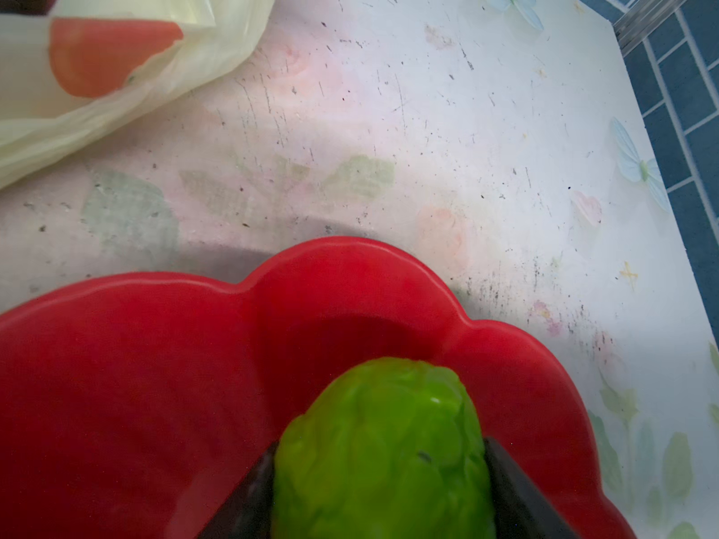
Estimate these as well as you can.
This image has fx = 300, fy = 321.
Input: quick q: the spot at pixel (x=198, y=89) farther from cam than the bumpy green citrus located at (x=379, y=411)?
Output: Yes.
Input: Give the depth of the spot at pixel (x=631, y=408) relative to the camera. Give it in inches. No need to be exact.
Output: The z-distance from the camera to the spot at pixel (x=631, y=408) is 8 inches.
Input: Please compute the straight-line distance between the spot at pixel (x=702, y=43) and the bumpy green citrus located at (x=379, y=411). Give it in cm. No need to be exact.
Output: A straight line from the spot at pixel (x=702, y=43) to the bumpy green citrus located at (x=379, y=411) would be 64 centimeters long.
